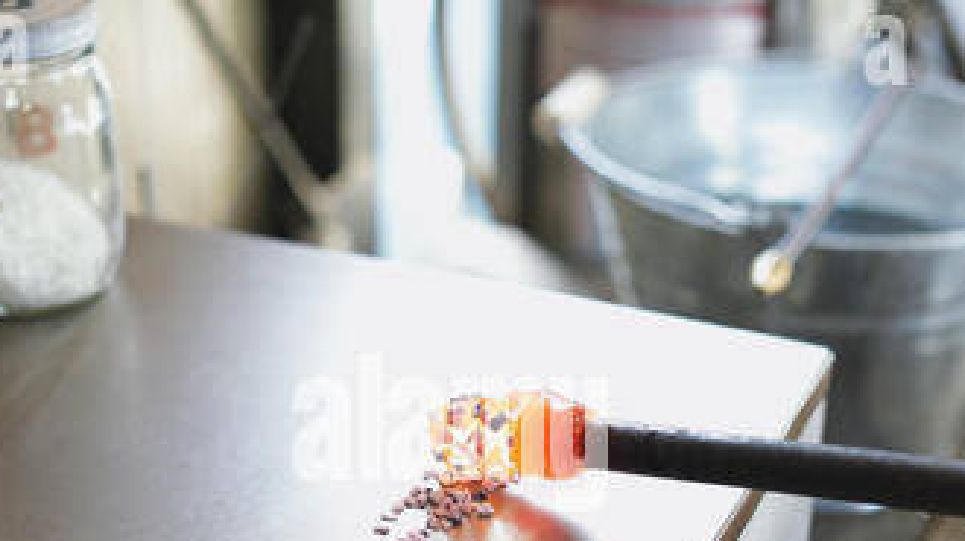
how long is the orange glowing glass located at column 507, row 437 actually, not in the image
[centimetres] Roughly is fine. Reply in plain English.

The real-world length of the orange glowing glass located at column 507, row 437 comes to approximately 6 cm.

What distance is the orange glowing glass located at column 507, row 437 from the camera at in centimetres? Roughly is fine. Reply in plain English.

The estimated depth of the orange glowing glass located at column 507, row 437 from the camera is 112 cm.

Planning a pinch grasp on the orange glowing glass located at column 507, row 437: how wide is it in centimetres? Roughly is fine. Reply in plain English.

The real-world width of the orange glowing glass located at column 507, row 437 is close to 4 cm.

